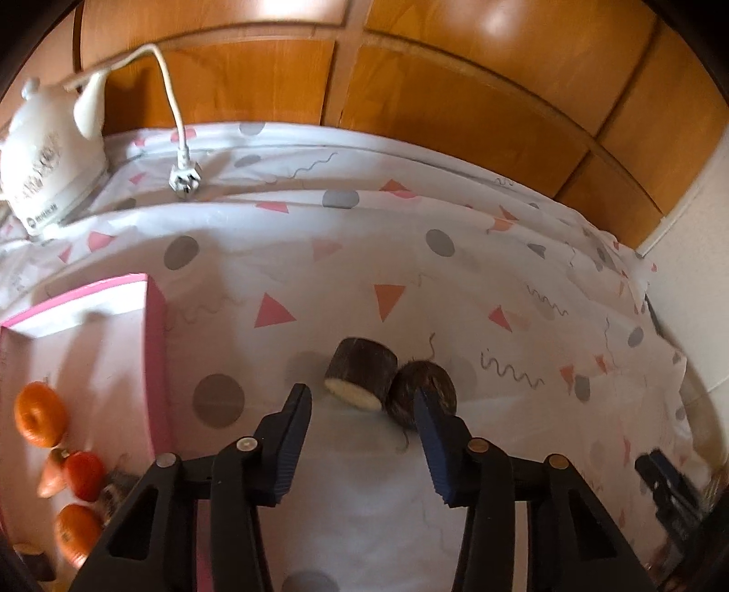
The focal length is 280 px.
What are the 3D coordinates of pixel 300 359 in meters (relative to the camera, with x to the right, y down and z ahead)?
(-0.036, 0.025, 0.162)

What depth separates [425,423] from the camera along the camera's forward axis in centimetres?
9.8

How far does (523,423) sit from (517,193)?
1.072 feet

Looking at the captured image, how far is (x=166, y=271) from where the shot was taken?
0.17 metres

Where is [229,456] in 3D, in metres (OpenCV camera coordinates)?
(-0.038, 0.040, 0.067)

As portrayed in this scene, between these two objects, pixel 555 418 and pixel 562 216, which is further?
pixel 562 216

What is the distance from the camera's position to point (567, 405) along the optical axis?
0.632ft

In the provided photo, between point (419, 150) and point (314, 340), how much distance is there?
0.27m

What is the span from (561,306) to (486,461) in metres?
0.27

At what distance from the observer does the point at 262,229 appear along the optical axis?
0.20 meters

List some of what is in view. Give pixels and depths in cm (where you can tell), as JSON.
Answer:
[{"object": "white kettle", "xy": [43, 155]}, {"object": "patterned cloth", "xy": [364, 255], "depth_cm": 21.5}]

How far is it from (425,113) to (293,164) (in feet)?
0.57

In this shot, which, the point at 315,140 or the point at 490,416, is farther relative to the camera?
the point at 315,140

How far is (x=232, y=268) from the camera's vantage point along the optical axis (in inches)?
7.06

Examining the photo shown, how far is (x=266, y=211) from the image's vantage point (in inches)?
7.72

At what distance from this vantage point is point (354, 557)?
0.357 feet

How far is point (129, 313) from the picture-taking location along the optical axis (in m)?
0.14

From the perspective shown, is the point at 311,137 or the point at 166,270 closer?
the point at 166,270
